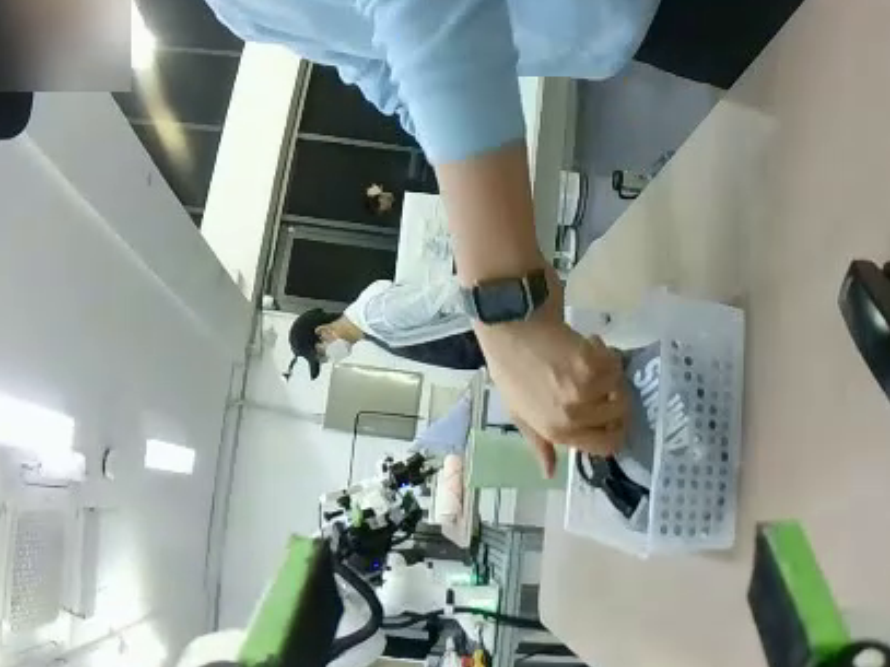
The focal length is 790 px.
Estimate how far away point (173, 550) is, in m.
4.404
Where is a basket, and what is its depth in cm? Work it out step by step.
Pixel: (687, 515)
Edge pixels: (652, 554), (657, 292)
Size in the image = sqrt((657 - 652)^2 + (554 - 292)^2) = 262 px
True size: about 20.4 cm
Distance = focal length * true size / size in the image = 790 * 20.4 / 262 = 61.5 cm
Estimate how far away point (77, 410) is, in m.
3.150
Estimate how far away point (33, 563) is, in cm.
269.7
